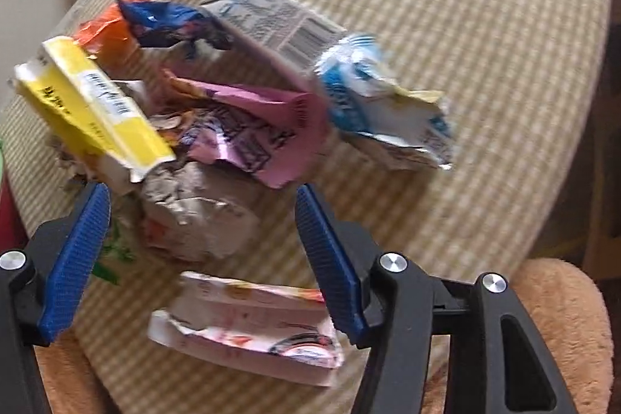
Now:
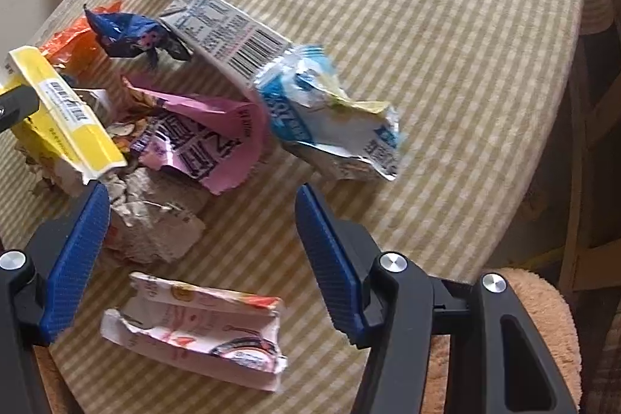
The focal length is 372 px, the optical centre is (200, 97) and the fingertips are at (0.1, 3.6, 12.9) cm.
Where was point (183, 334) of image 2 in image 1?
[239, 333]
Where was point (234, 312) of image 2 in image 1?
[291, 309]
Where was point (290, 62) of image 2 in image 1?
[346, 51]
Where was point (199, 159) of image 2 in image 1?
[252, 151]
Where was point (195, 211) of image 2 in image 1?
[248, 205]
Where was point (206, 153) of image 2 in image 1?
[259, 146]
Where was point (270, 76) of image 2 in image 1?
[329, 65]
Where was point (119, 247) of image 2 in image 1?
[167, 245]
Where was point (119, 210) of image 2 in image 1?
[171, 208]
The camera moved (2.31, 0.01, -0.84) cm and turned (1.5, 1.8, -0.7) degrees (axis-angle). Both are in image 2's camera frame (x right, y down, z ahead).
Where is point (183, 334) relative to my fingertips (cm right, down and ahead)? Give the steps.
Same point in image 1: (239, 333)
Lens distortion: too large to triangulate
Estimated depth ≈ 17.6 cm
Right of the camera ≈ -0.9 cm
Down from the camera ≈ 13.1 cm
From the fingertips = (right, down, depth) - fingertips = (-0.9, 13.1, 17.6) - (0.1, 3.6, 12.9) = (-1.0, 9.5, 4.7) cm
Between the fingers? no
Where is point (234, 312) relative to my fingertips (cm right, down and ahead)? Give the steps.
Same point in image 1: (291, 309)
Lens distortion: too large to triangulate
Estimated depth ≈ 17.4 cm
Right of the camera ≈ 1.8 cm
Down from the camera ≈ 11.5 cm
From the fingertips = (right, down, depth) - fingertips = (1.8, 11.5, 17.4) - (0.1, 3.6, 12.9) = (1.7, 7.9, 4.5) cm
Between the fingers? no
